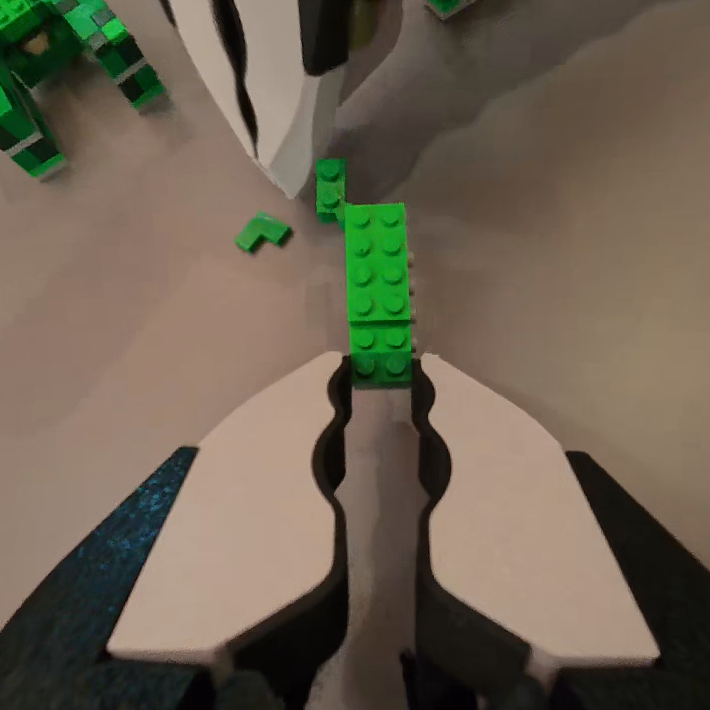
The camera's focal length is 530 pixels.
1. Please compute the straight-line distance between the spot at pixel (588, 626) and the spot at pixel (481, 107).
a: 19.7cm
b: 29.4cm
a
2. Report the depth value at the spot at pixel (481, 107).
a: 29.8cm
b: 21.1cm
b
3. Distance of the spot at pixel (636, 139) from the lens?
a: 34.7cm
b: 19.0cm
c: 10.4cm
d: 63.4cm
b
4. i need the depth for the spot at pixel (701, 207)
a: 35.0cm
b: 17.5cm
b
5. How far into the scene is the spot at pixel (23, 185), counting from the camera?
a: 24.8cm
b: 117.0cm
c: 11.4cm
d: 53.8cm
a
6. In terms of depth, which comes first from the camera: the spot at pixel (588, 626) or the spot at pixel (243, 131)?
a: the spot at pixel (243, 131)
b: the spot at pixel (588, 626)
b
